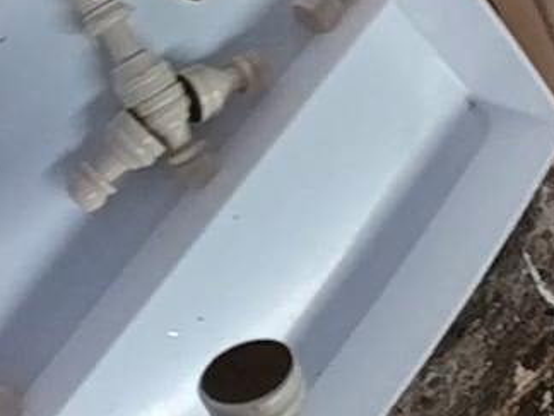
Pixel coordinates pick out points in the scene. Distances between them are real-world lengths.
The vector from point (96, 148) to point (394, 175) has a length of 10.2 cm.
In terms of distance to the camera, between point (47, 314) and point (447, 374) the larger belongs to point (447, 374).
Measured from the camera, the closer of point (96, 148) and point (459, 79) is point (96, 148).
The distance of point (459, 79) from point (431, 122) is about 2.0 cm.
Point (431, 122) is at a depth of 20.6 cm.
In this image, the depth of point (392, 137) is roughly 20.0 cm.
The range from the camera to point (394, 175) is 20.3 cm.
